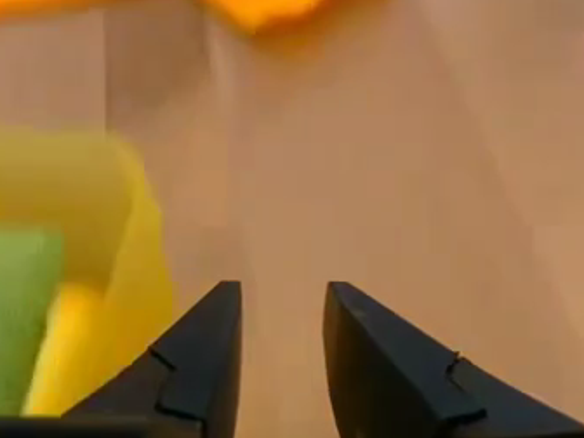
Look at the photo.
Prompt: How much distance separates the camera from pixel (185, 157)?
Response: 214 millimetres

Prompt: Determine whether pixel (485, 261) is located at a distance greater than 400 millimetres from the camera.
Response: nope

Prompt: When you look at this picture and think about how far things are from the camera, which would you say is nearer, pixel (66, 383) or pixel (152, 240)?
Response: pixel (66, 383)

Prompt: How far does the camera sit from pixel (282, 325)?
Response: 179 millimetres

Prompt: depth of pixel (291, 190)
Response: 204 millimetres

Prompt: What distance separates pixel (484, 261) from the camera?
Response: 186 millimetres

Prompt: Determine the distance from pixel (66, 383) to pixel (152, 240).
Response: 55 millimetres

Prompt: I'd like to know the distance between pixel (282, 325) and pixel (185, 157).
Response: 77 millimetres

